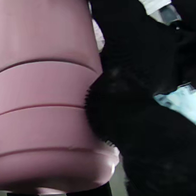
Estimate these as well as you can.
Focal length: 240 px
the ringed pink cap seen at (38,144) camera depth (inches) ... 3.1
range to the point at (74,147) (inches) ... 3.2
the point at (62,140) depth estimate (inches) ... 3.2
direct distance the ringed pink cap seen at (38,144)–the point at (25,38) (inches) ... 1.8
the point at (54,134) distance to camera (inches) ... 3.2
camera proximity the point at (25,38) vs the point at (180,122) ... point at (180,122)
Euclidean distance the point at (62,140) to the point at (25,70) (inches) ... 1.2
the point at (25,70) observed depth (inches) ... 3.6
